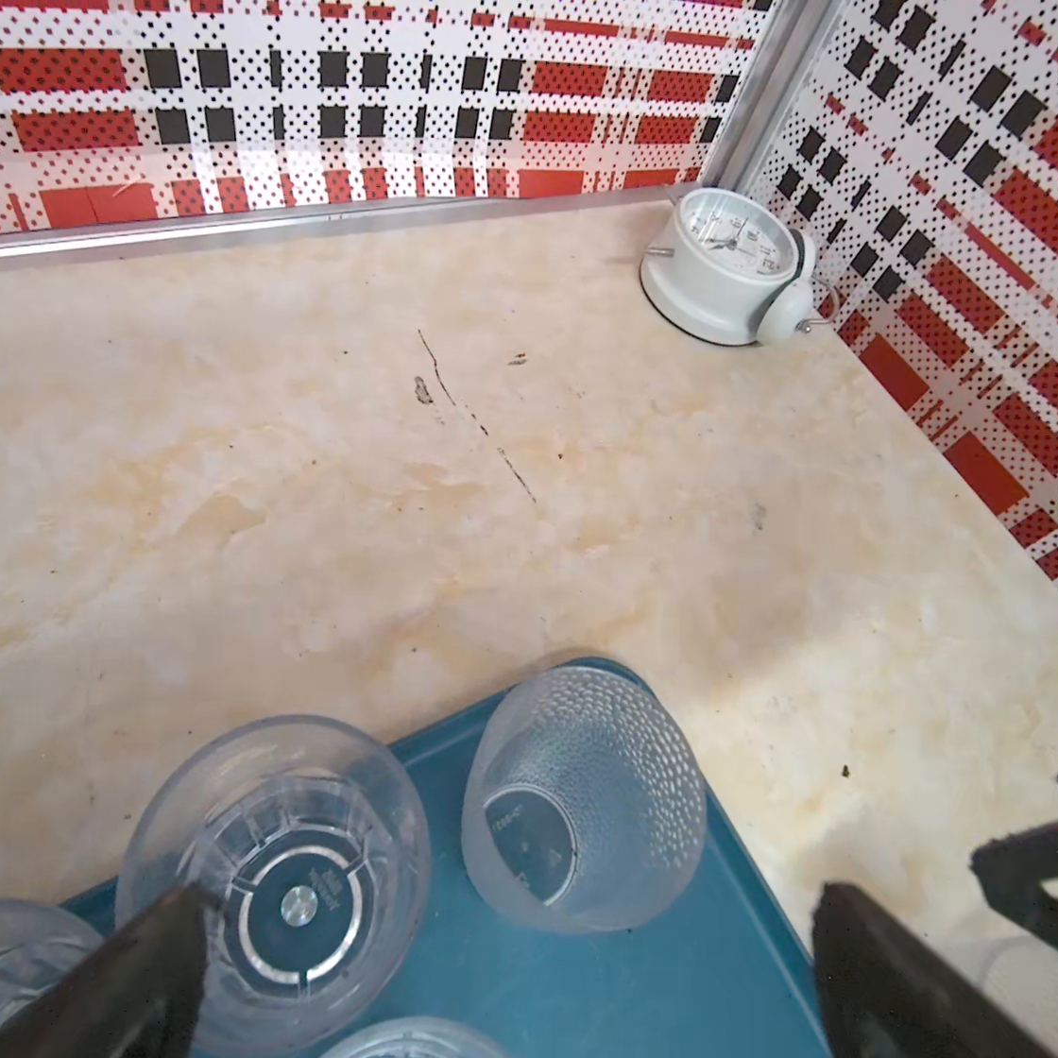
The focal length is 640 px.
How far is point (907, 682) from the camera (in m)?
0.39
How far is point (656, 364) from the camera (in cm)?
47.8
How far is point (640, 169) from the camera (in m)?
0.62
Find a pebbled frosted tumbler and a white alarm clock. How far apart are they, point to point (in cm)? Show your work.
Pebbled frosted tumbler: at (582, 832), depth ≈ 28.9 cm
White alarm clock: at (726, 265), depth ≈ 46.8 cm
Gap across the image ≈ 34.3 cm
Depth gap = 46.8 - 28.9 = 17.9 cm
Distance = √(gap across the image² + depth gap²) = √(34.3² + 17.9²) = 38.7 cm
